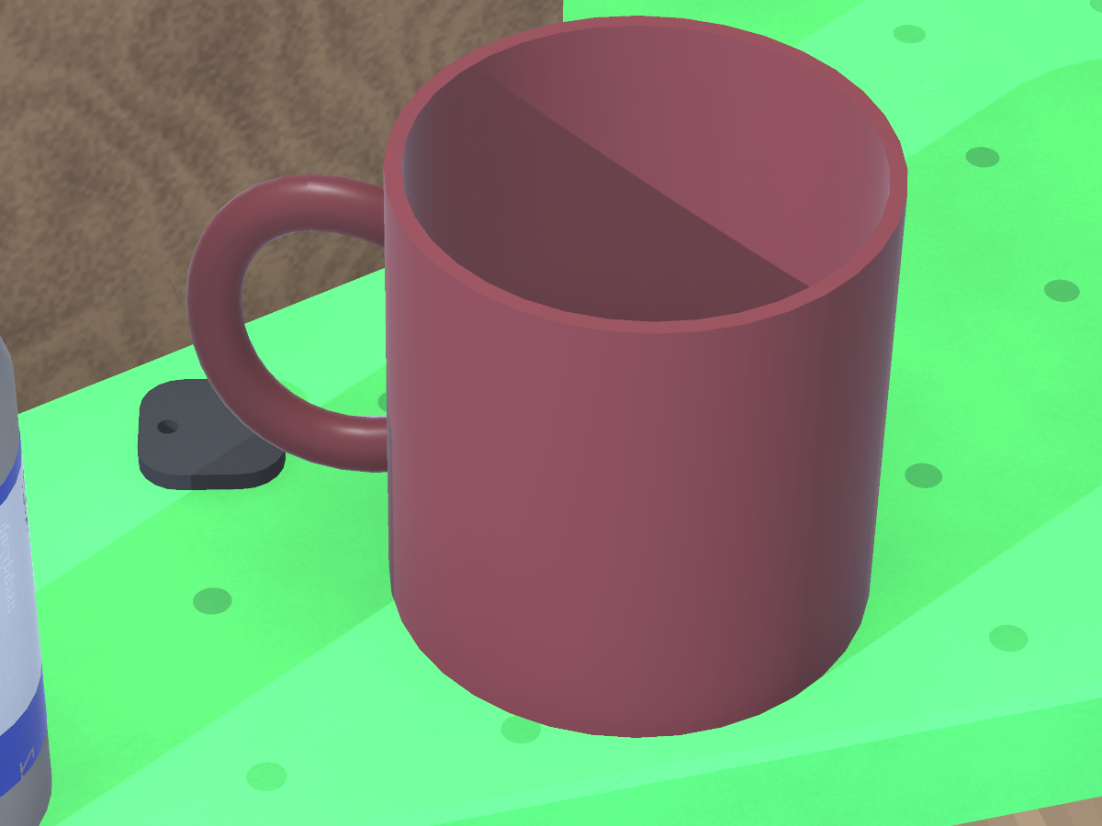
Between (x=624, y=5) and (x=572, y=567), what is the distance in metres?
0.23

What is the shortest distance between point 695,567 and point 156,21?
146 millimetres

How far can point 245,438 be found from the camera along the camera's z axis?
2.430 ft

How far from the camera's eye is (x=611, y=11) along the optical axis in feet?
2.80

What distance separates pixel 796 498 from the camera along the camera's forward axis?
66.3 centimetres

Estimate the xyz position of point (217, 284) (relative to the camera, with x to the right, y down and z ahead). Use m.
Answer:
(-0.058, -0.022, 0.688)

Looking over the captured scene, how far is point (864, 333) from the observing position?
65.4 centimetres

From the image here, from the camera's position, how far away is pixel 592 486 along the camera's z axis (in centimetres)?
65.1

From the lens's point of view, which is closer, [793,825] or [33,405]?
[793,825]

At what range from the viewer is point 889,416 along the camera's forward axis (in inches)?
29.70

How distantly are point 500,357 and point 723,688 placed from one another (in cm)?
8.1

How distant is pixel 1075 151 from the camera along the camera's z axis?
2.688 feet

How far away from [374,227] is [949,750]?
0.453ft

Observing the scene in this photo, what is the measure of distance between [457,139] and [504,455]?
2.60 inches

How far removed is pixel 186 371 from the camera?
76.1 centimetres

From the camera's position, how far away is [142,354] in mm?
761

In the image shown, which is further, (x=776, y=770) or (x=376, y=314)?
(x=376, y=314)

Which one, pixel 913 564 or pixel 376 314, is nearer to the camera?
pixel 913 564

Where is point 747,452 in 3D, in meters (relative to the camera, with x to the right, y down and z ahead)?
(0.032, 0.006, 0.650)

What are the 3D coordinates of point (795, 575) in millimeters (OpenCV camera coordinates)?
(42, 28, 676)

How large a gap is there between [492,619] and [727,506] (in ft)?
0.17
